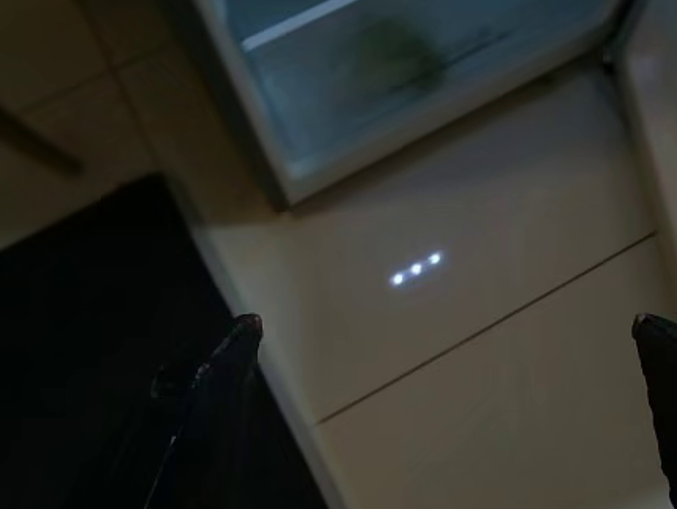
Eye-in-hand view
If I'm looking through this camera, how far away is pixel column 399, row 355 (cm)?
73.8 cm
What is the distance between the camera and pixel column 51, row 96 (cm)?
89.6 cm
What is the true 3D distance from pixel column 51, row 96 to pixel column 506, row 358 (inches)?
27.0 in
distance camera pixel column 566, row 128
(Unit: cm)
80.4 cm
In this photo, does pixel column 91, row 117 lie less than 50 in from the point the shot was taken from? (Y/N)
Y
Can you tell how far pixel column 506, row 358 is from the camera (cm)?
73.1 cm
